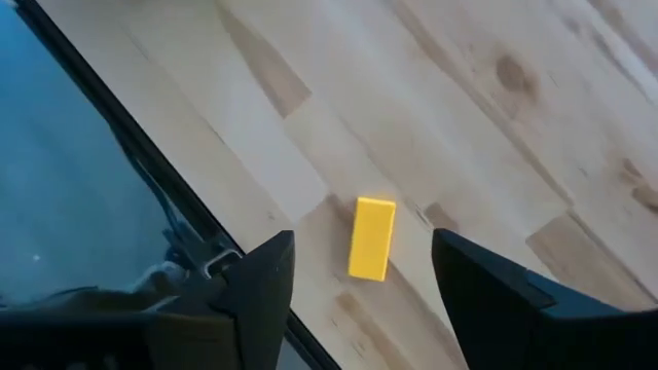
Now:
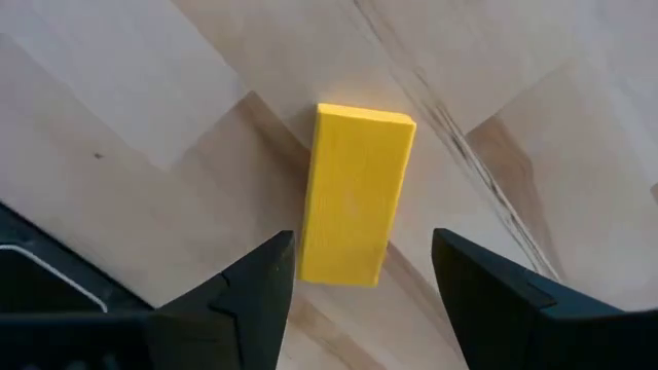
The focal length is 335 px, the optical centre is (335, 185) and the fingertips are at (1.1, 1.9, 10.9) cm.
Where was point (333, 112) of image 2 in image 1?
[363, 200]
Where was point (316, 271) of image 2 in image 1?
[355, 269]
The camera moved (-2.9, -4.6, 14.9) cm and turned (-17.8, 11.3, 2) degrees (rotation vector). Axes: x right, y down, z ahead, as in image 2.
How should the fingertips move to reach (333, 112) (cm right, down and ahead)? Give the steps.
Match in image 1: (363, 200)
Lens distortion: small
Corrected for the turn = (363, 200) rotated by (17.8, -11.3, -2) degrees = (295, 93)
Shift in x = 295 − 333 = -38 px
Pixels from centre = 295 − 335 = -40 px
Depth = (focal length × move right − pixels from centre × move ahead) / shift = (335 × (-2.9) − (-40) × 14.9) / (-38) = (-971.5 − (-596)) / (-38) = -375.5 / (-38) = 9.9 cm
Right of the camera = (x − centre x) × depth / focal length = (333 − 335) × 9.9 / 335 = -0.1 cm
Down from the camera = (y − centre y) × depth / focal length = (112 − 185) × 9.9 / 335 = -2.2 cm
Offset = (right, down, depth) − fingertips = (-0.1, -2.2, 9.9) − (1.1, 1.9, 10.9) = (-1.2, -4.1, -1.0) cm
Between the fingers? no
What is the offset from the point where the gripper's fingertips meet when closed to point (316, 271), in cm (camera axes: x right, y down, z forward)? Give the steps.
Match in image 1: (355, 269)
Lens distortion: small
Corrected for the turn = (355, 269) rotated by (17.8, -11.3, -2) degrees = (290, 164)
Shift in y = 164 − 271 = -107 px
Pixels from centre = 164 − 185 = -21 px
Depth = (focal length × move down − pixels from centre × move ahead) / shift = (335 × (-4.6) − (-21) × 14.9) / (-107) = (-1541 − (-312.9)) / (-107) = -1228.1 / (-107) = 11.5 cm
Right of the camera = (x − centre x) × depth / focal length = (316 − 335) × 11.5 / 335 = -0.7 cm
Down from the camera = (y − centre y) × depth / focal length = (271 − 185) × 11.5 / 335 = 3.0 cm
Offset = (right, down, depth) − fingertips = (-0.7, 3.0, 11.5) − (1.1, 1.9, 10.9) = (-1.8, 1.1, 0.6) cm
Between the fingers? maybe
